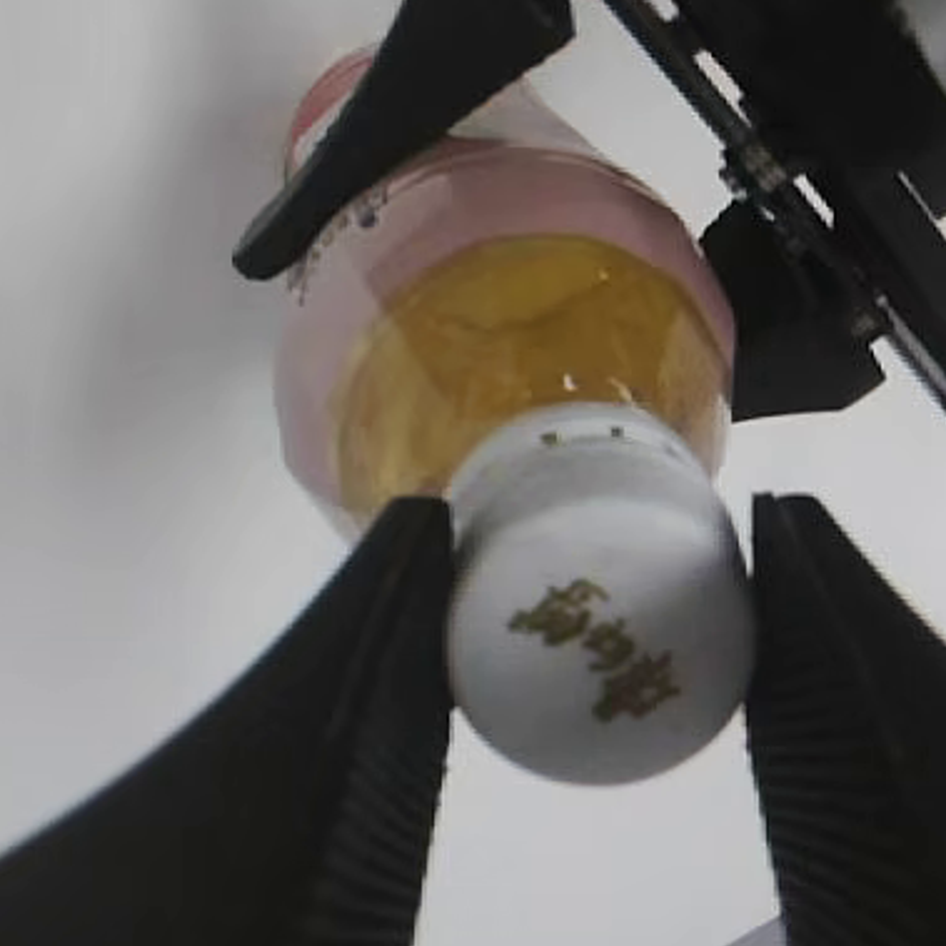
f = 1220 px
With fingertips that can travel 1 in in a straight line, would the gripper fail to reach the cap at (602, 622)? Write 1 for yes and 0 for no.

0

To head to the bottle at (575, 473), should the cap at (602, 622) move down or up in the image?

up

